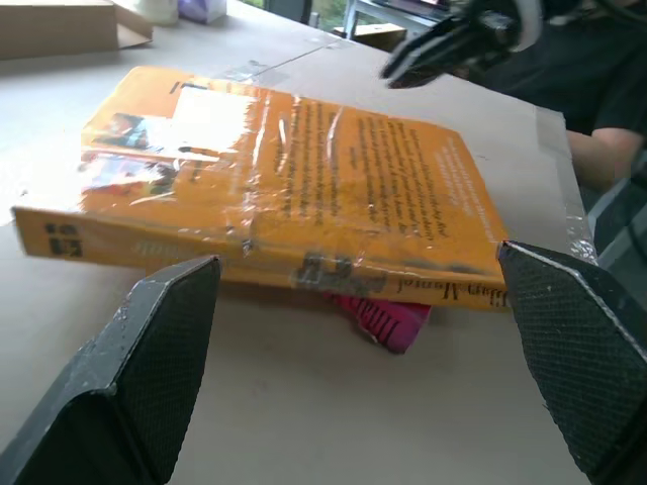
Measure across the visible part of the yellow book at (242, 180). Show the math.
Real size ~ 20.8 cm
Edge pixels: (81, 159), (497, 214)
Size in pixels = sqrt((497 - 81)**2 + (214 - 159)**2) = 420 px
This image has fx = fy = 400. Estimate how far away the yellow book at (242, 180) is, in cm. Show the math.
Depth = focal length * real size / size in pixels = 400 * 20.8 / 420 = 19.8 cm
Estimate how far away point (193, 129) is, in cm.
21.3
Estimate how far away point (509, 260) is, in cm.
9.5
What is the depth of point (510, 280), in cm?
9.4
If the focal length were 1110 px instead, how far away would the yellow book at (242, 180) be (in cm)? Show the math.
Depth = focal length * real size / size in pixels = 1110 * 20.8 / 420 = 55.0 cm
